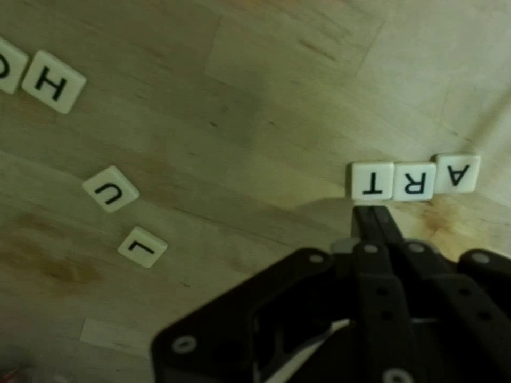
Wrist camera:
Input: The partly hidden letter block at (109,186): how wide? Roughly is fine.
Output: In reality, the partly hidden letter block at (109,186) is 2 cm wide.
